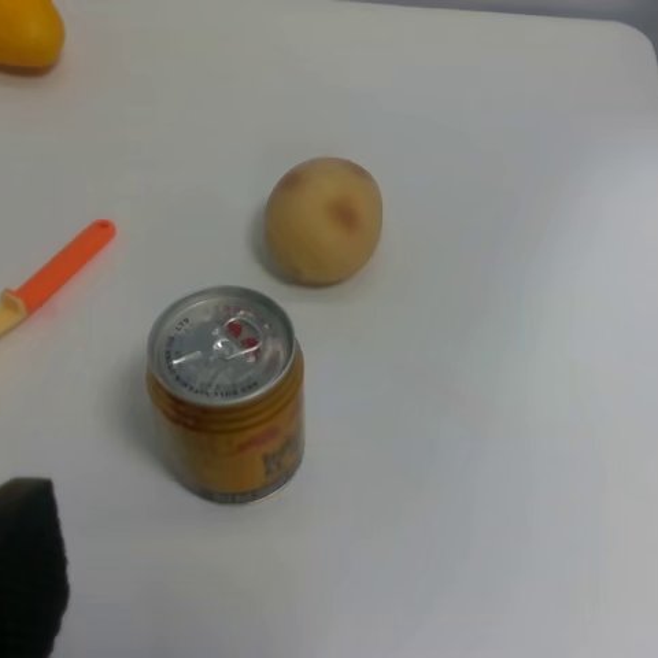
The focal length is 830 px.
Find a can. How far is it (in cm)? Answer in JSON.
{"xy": [226, 391], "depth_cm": 33.1}
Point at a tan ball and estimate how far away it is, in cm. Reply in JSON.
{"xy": [324, 221], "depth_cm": 44.6}
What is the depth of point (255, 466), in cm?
36.4
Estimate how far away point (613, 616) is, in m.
0.380
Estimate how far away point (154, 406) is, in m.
0.341
